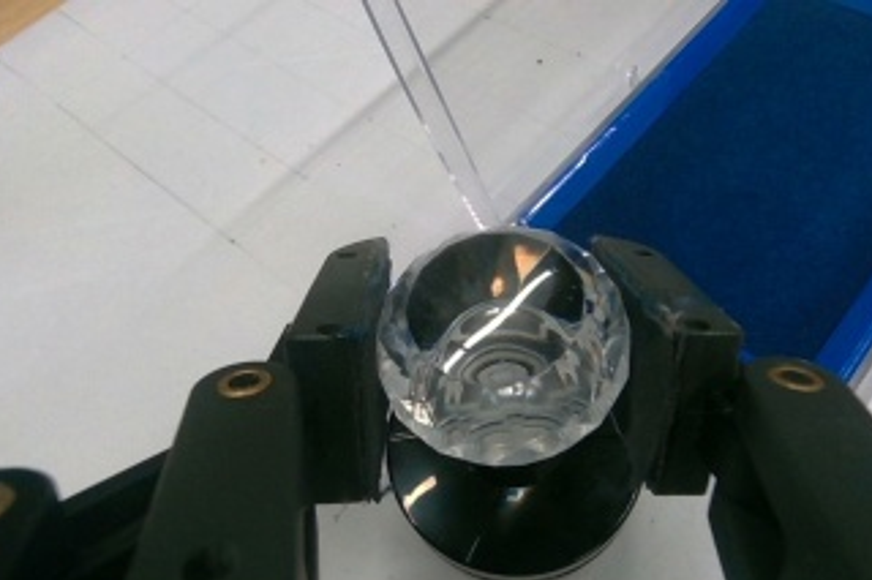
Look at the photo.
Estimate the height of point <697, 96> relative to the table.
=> 1.6 centimetres
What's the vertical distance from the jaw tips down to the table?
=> 4.5 centimetres
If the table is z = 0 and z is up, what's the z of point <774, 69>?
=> 1.5 centimetres
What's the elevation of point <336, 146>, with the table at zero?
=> 0.0 centimetres
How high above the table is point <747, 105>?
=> 1.6 centimetres
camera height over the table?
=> 13.9 centimetres
